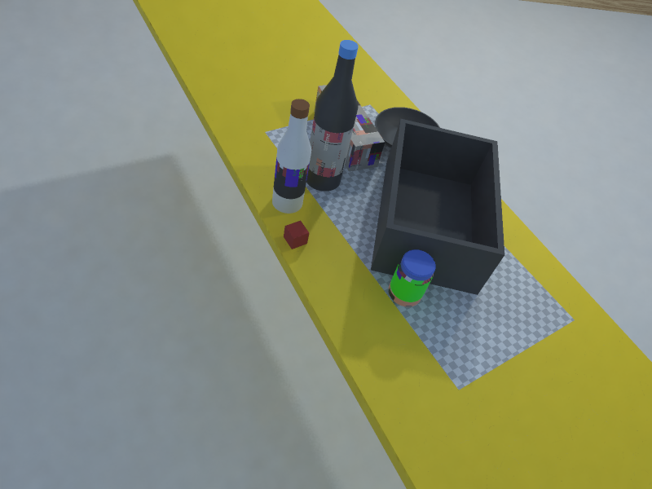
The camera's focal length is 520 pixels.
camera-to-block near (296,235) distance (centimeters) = 93
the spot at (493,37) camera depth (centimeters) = 285
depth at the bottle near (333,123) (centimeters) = 92
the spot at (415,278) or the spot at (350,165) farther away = spot at (350,165)
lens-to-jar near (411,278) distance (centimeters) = 84
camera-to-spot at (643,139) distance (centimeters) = 244
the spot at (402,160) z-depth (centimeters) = 111
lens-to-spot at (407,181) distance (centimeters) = 111
